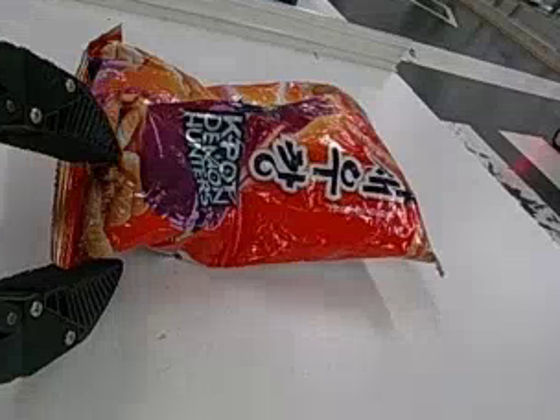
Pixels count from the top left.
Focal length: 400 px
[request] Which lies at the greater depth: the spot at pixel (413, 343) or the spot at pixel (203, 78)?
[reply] The spot at pixel (203, 78)
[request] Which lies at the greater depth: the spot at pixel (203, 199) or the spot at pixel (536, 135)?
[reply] The spot at pixel (536, 135)
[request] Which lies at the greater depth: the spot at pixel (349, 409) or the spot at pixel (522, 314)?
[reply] The spot at pixel (522, 314)
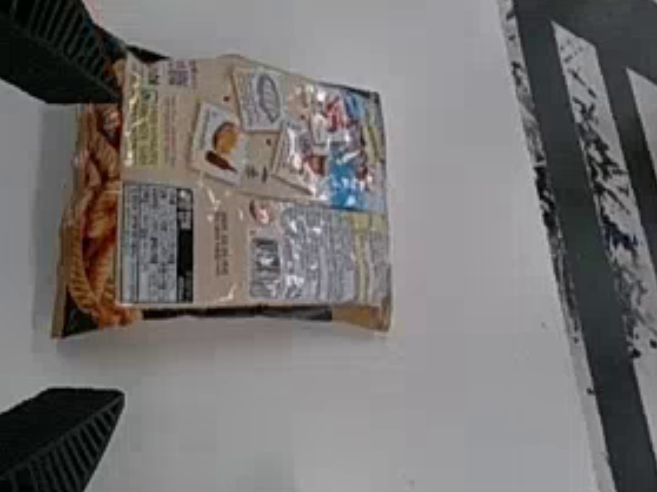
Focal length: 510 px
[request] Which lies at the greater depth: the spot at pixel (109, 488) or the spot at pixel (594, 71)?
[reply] The spot at pixel (594, 71)
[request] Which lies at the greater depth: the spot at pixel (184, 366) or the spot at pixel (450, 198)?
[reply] The spot at pixel (450, 198)
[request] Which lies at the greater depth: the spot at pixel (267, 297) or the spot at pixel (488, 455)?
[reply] The spot at pixel (488, 455)
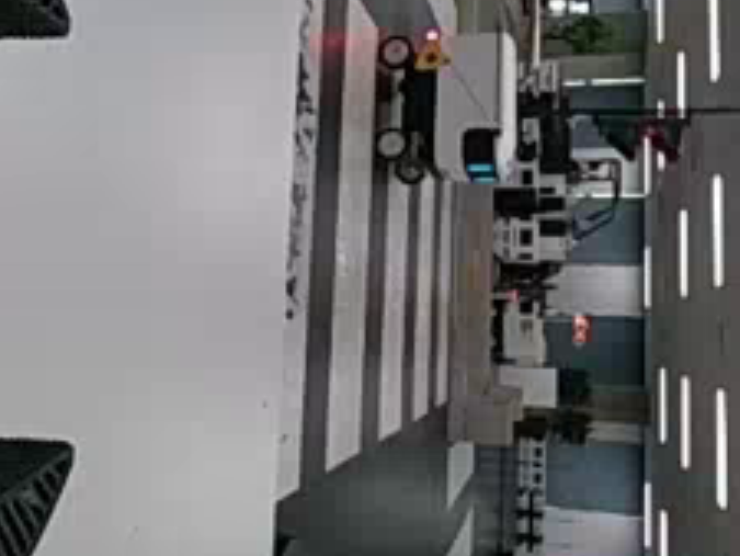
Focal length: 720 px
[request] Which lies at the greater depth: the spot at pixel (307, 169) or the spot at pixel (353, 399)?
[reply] The spot at pixel (353, 399)
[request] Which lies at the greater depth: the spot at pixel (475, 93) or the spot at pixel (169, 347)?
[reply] The spot at pixel (475, 93)
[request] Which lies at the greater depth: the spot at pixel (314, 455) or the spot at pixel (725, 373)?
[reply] The spot at pixel (725, 373)
